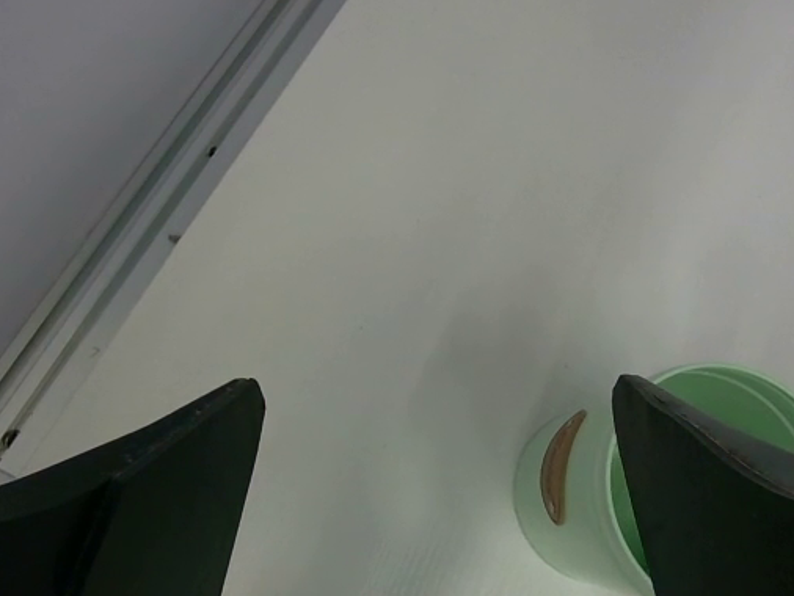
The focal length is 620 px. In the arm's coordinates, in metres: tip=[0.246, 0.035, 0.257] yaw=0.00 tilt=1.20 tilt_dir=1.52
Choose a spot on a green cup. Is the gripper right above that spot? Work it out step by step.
Green cup: pixel (571, 494)
Going straight down, the gripper lands at: (389, 472)
Offset right in the picture ≈ 0.077 m
Offset up in the picture ≈ -0.017 m
Picture right, in the arm's axes = (cos(yaw), sin(yaw)) = (cos(0.00), sin(0.00)) = (1.000, 0.000)
Picture up, in the arm's axes = (-sin(yaw), cos(yaw)) = (0.000, 1.000)
Move = offset right * picture right + offset up * picture up = 0.077 * (1.000, 0.000) + (-0.017) * (0.000, 1.000) = (0.077, -0.017) m
New position = tip + move = (0.246, 0.035) + (0.077, -0.017) = (0.323, 0.018) m
Length of the move = sqrt(0.077^2 + (-0.017)^2) = 0.079 m
Lined up (within 0.02 m)? 0.079 >= 0.02, so no
